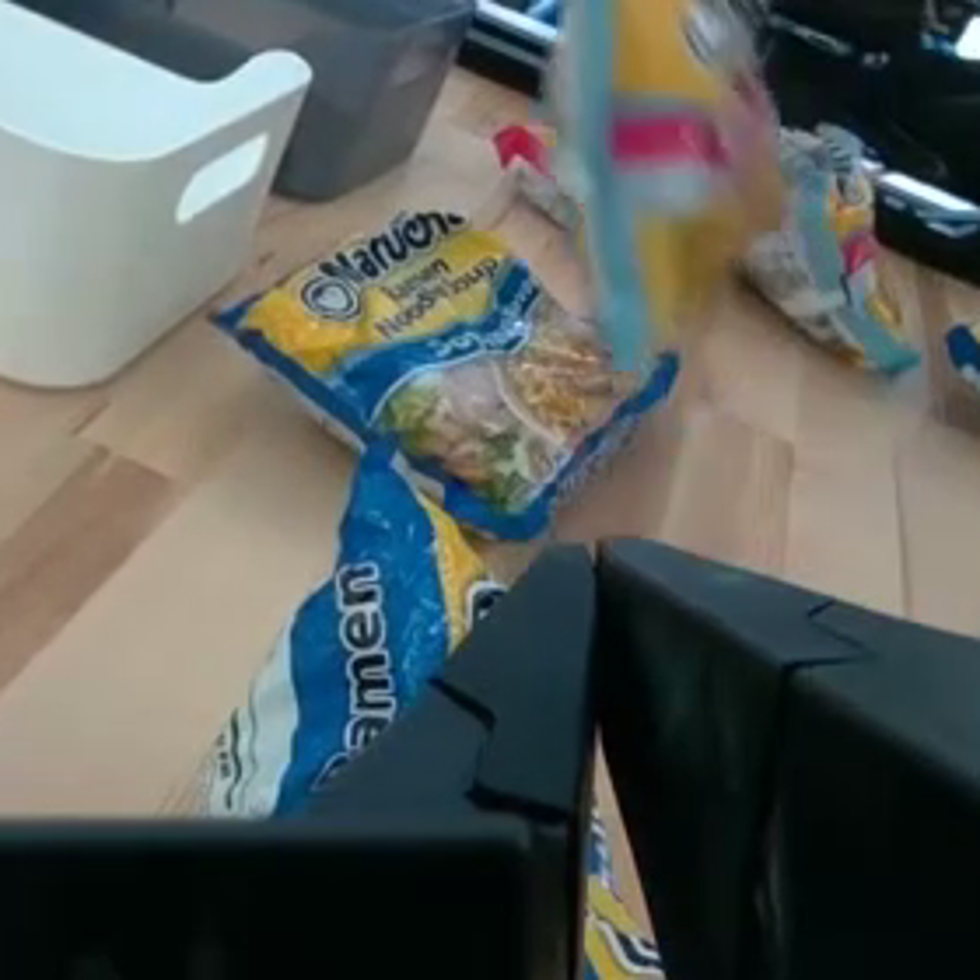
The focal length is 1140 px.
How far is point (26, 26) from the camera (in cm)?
42.4
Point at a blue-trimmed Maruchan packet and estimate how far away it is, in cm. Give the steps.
Position in the image: (414, 334)
Opposite edges: (320, 260), (600, 464)
Span in pixels = √((600 - 320)² + (464 - 260)²) = 346 px
Real span ≈ 11.4 cm
Distance from the camera = focal length × real span / span in pixels = 1140 × 11.4 / 346 = 37.6 cm
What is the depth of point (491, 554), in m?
0.342
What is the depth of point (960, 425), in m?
0.542
